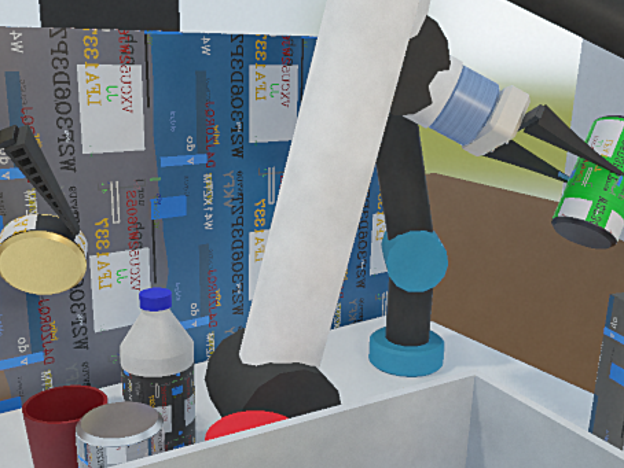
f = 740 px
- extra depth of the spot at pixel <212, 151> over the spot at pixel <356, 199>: 12.8 inches
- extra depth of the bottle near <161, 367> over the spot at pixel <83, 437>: 5.2 inches
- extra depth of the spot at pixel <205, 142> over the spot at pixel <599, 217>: 8.5 inches
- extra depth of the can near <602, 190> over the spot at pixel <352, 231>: 3.8 inches
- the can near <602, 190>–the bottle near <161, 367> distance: 17.8 inches
